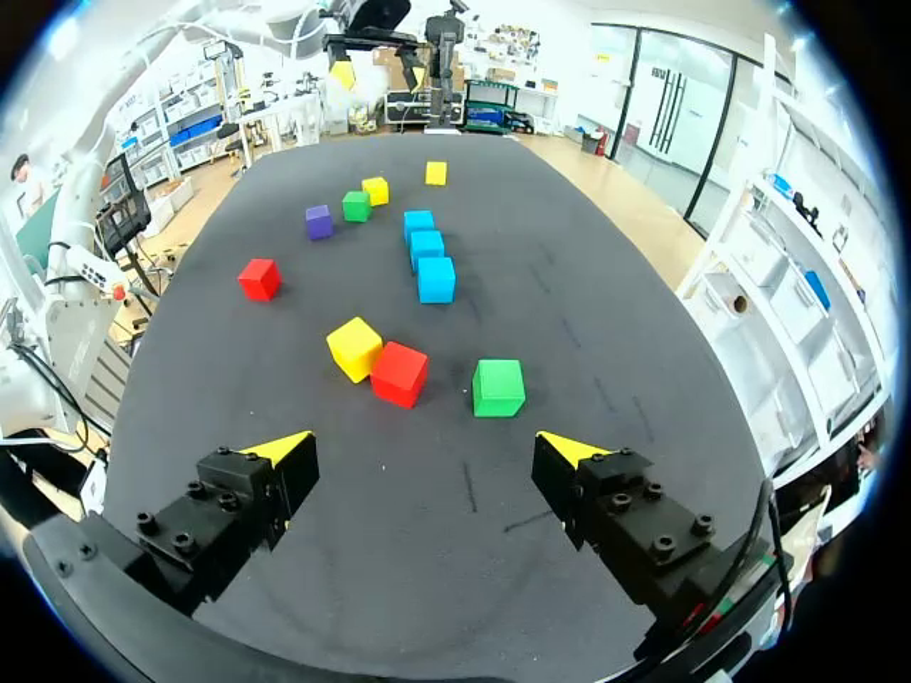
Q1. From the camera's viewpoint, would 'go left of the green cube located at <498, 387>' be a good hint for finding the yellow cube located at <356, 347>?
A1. yes

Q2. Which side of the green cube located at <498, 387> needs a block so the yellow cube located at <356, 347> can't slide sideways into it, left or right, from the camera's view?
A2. left

